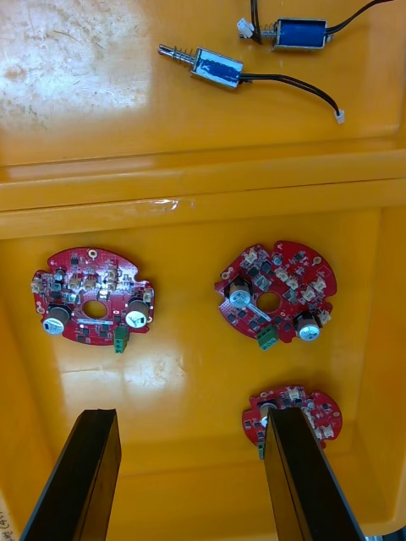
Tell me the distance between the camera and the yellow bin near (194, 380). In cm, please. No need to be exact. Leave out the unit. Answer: 30
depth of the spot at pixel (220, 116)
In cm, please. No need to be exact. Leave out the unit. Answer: 22
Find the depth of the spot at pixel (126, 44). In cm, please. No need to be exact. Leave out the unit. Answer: 21
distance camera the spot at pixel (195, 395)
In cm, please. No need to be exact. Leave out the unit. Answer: 30
